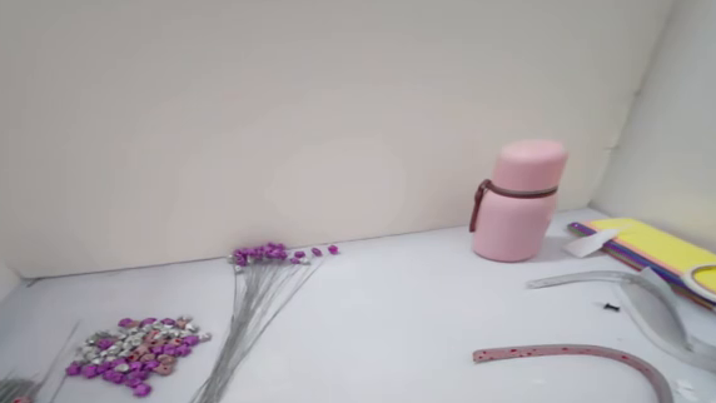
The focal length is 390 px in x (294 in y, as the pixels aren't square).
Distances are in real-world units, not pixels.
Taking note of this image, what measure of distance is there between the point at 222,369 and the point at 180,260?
26.0 centimetres

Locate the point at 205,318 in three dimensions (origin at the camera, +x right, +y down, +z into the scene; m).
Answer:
(-0.161, 0.158, 0.376)

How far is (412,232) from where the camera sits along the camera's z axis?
0.570m

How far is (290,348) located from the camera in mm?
329

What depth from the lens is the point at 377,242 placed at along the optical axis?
0.547m

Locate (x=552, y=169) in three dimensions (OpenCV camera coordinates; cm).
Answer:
(19.2, -3.5, 43.5)

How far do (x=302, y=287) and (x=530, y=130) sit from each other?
0.446 metres

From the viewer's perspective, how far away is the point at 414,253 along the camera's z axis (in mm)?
512

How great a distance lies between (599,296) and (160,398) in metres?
0.439

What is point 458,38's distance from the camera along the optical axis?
65.7cm

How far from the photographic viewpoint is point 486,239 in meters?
0.486

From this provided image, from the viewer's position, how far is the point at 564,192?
657 millimetres

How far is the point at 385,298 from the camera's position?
0.406 m

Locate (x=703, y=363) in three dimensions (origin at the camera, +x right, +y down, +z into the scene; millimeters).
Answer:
(284, 172, 297)

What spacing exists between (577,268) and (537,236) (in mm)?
65

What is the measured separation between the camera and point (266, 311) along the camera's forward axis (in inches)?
15.19
